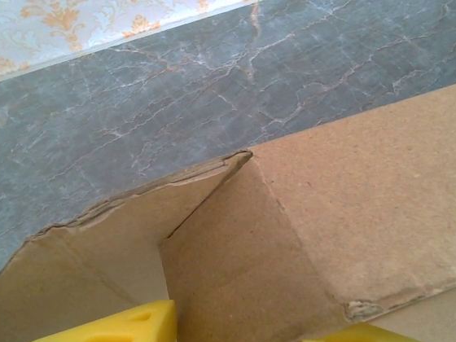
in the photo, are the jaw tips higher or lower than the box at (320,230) lower
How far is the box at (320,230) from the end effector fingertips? 1.6 inches
